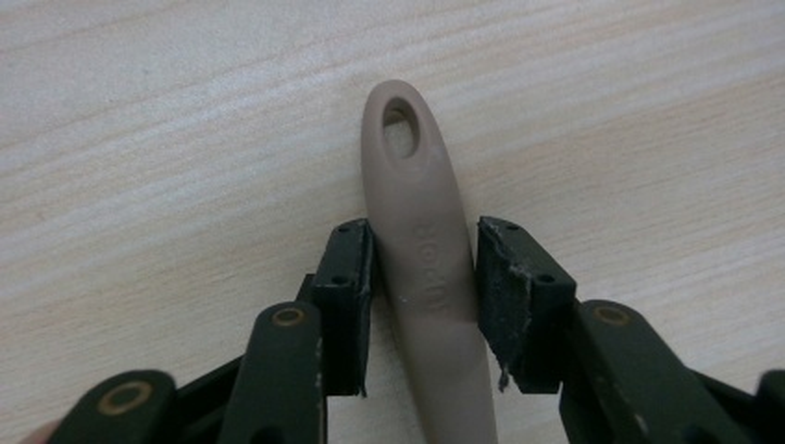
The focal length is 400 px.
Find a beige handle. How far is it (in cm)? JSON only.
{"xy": [413, 198], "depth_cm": 9.0}
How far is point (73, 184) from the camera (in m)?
0.113
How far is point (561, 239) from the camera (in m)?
0.124
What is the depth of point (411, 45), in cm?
11.5
